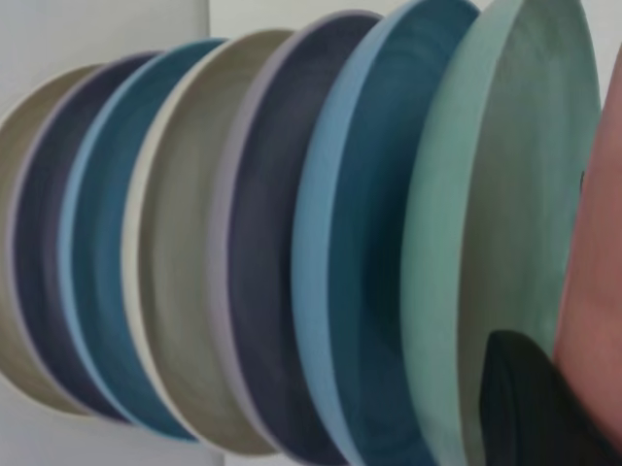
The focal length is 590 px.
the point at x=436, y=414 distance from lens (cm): 15.8
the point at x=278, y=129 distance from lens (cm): 21.4
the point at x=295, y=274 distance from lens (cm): 18.1
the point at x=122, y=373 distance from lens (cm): 24.0
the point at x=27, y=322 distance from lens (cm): 24.6
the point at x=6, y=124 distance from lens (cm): 28.0
